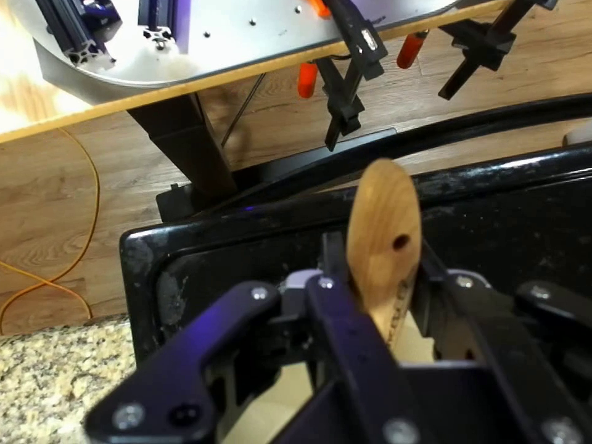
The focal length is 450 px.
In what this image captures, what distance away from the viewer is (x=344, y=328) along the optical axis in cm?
9.8

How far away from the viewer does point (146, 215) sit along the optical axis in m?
1.242

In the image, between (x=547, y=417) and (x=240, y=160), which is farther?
(x=240, y=160)

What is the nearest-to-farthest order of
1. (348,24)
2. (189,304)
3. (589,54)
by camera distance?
(189,304)
(348,24)
(589,54)

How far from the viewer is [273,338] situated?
118 mm

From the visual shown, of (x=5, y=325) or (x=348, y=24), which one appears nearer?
(x=348, y=24)

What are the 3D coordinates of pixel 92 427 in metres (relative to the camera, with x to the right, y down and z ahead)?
(-0.034, 0.035, 0.076)

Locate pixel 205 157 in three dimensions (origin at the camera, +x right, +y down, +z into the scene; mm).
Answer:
(-153, -109, 762)

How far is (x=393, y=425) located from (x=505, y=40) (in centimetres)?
48.4

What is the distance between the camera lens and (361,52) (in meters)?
0.357

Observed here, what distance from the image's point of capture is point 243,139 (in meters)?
1.278

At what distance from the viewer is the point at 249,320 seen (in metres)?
0.109

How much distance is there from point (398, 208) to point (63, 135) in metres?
1.338

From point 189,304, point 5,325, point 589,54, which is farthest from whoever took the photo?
point 589,54

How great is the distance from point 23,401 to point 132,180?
0.949m

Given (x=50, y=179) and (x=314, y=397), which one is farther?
(x=50, y=179)

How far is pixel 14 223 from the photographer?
122.6cm

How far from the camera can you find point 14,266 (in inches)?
47.70

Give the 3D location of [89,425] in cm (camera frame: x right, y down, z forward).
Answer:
(-3.5, 3.5, 7.6)

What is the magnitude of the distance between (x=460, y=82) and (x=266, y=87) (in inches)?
32.42

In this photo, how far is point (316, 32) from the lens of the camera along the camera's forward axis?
0.383 metres

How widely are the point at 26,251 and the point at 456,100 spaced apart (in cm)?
126.3
